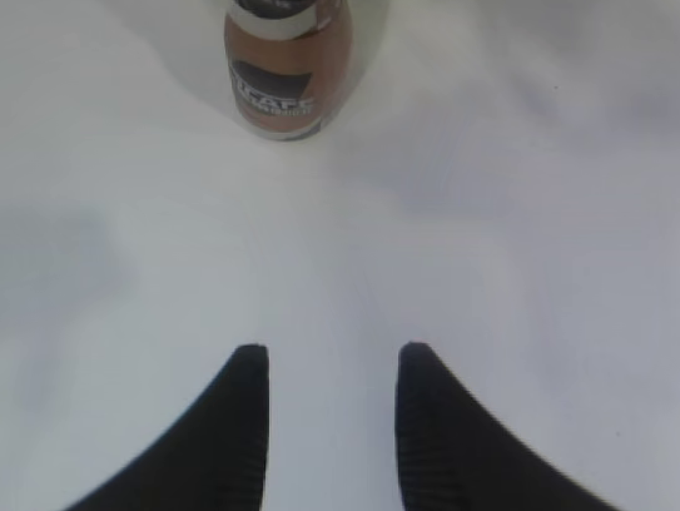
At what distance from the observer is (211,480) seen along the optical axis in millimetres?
75

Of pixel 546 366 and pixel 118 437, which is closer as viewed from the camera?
pixel 118 437

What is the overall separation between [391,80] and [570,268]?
14.6 cm

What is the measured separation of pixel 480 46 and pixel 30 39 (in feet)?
0.838

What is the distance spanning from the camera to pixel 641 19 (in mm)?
371

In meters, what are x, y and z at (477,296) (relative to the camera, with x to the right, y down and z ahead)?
(0.075, 0.022, 0.341)

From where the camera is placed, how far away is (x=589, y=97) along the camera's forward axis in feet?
1.185

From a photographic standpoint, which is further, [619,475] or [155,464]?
[619,475]

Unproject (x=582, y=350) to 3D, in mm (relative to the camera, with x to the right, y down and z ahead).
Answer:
(131, 51, 343)

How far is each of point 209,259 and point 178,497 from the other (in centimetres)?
26.5

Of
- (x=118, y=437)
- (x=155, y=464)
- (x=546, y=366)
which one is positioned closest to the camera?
(x=155, y=464)

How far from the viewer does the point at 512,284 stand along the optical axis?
1.127ft

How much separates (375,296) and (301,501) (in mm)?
111

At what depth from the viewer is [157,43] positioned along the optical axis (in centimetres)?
34.2

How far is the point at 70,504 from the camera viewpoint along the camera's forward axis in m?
0.309

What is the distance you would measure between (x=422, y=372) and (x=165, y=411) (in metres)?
0.245

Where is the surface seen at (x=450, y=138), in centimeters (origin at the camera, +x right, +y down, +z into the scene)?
(6.3, -6.7, 35.1)

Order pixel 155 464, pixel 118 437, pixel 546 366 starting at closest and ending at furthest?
1. pixel 155 464
2. pixel 118 437
3. pixel 546 366

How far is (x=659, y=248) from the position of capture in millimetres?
354

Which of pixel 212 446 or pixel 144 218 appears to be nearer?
pixel 212 446

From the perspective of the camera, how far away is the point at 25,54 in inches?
13.16

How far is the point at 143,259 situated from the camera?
327 mm

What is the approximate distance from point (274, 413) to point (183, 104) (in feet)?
0.576
